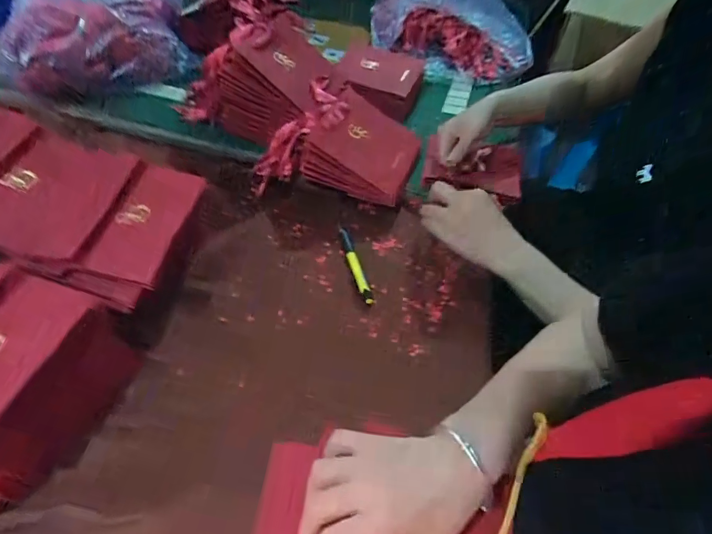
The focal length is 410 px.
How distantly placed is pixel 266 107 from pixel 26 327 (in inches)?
15.55

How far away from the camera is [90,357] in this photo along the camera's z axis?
37.4cm

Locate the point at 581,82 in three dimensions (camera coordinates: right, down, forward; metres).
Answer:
(0.351, -0.287, 0.640)

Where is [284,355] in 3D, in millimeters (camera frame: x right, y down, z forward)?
(-76, 95, 440)

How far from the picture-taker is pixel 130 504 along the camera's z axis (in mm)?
336

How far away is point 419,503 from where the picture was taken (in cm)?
26.4

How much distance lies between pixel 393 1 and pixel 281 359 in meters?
0.73

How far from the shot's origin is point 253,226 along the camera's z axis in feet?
1.74

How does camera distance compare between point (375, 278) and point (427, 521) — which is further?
point (375, 278)

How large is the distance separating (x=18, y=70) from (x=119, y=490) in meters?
0.64

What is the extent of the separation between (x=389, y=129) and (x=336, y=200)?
164 millimetres

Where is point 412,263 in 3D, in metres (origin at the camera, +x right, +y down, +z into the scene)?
(0.071, -0.005, 0.517)

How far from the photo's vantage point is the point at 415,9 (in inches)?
32.31

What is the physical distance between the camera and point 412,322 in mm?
460

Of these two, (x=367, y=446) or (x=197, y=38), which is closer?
(x=367, y=446)

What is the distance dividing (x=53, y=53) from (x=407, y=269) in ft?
2.07

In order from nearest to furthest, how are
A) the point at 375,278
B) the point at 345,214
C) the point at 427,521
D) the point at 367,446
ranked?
the point at 427,521, the point at 367,446, the point at 375,278, the point at 345,214

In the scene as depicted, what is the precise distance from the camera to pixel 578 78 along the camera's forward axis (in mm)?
644

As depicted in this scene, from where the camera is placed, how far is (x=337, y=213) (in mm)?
588

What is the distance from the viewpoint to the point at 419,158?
0.63m

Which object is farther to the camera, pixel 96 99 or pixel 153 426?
pixel 96 99

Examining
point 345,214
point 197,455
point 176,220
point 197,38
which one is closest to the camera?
point 197,455

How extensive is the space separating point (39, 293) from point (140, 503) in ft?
0.65
